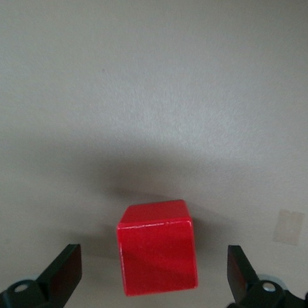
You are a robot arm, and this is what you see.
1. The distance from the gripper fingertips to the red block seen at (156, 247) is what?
About 0.3 centimeters.
